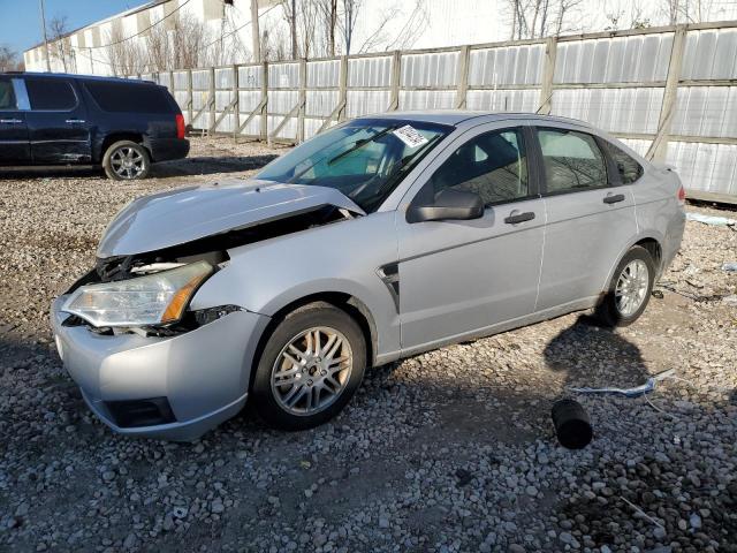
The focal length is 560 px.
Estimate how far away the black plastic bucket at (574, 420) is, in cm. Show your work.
Edge pixels: (572, 398), (572, 450)
Real size ≈ 26.7 cm
Size in the image = 450 - 398 = 52 px
Depth = focal length × real size / size in the image = 560 × 26.7 / 52 = 287.5 cm
